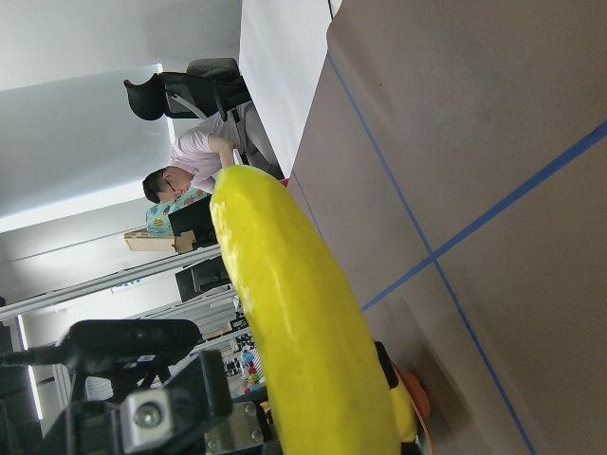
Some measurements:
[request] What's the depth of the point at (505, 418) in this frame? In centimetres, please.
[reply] Looks like 59.2 cm.
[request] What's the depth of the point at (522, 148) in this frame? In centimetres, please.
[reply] 43.6 cm.
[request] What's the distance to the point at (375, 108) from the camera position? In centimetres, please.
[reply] I'd estimate 66.8 cm.
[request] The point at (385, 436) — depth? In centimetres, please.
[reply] Close to 13.6 cm.
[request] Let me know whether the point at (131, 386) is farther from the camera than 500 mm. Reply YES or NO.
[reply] NO
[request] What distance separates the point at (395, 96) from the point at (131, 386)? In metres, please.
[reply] Roughly 0.494 m.
